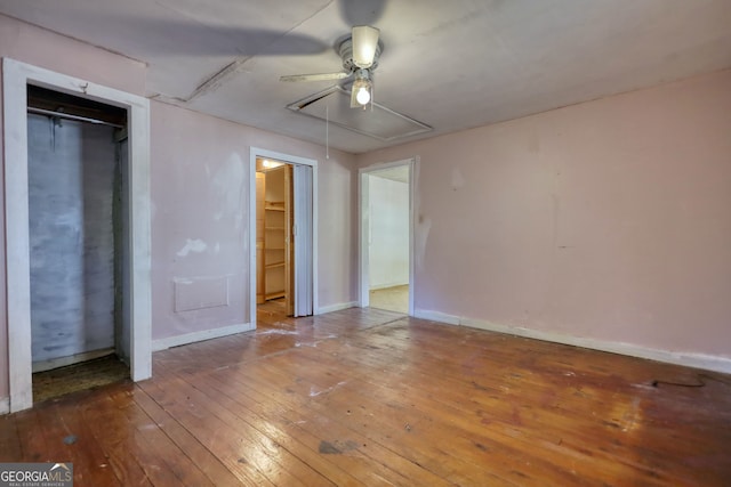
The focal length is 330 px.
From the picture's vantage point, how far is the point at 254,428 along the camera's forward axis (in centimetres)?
197

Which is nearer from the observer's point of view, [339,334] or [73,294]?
[73,294]

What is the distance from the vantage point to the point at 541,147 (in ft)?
12.1

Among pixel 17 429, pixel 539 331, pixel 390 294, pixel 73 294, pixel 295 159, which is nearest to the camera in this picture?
pixel 17 429

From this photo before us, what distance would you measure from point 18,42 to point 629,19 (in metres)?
3.81

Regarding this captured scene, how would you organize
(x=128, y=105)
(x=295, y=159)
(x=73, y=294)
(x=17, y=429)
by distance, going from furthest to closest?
(x=295, y=159)
(x=73, y=294)
(x=128, y=105)
(x=17, y=429)

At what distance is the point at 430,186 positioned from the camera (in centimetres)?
462

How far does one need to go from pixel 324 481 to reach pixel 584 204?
3.43 meters

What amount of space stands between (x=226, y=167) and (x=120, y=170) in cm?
106

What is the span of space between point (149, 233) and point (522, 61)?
10.5 feet

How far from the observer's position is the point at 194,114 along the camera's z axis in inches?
142

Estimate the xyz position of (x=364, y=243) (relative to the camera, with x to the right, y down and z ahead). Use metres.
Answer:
(-0.01, 0.00, 5.42)

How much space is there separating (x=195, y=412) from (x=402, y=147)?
13.4ft

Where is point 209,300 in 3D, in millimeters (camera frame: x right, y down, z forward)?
(-1756, 643, 3746)

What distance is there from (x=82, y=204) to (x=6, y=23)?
144 centimetres

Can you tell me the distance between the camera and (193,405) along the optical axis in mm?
2244

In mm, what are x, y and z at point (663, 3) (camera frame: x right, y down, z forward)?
(1716, -1383, 1918)

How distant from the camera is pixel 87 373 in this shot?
2.75 m

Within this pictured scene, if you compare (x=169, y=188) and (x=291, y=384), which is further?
(x=169, y=188)

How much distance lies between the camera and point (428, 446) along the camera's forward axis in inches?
70.8

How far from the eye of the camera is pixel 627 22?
2.07 meters

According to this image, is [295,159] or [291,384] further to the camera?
[295,159]

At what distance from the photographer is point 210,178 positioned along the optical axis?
3.76 meters
